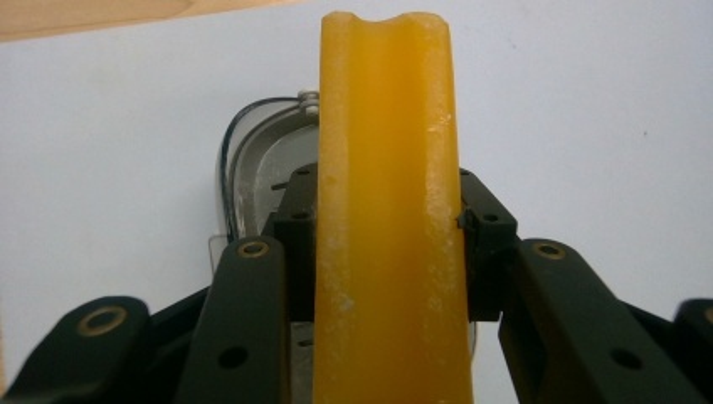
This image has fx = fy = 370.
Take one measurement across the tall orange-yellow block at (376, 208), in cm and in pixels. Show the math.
Physical span ≈ 3.2 cm
Edges: (318, 208), (459, 208)
Apparent span = 459 − 318 = 141 px
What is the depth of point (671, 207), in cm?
22.1
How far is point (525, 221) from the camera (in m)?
0.202
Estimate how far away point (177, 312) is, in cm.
7.0
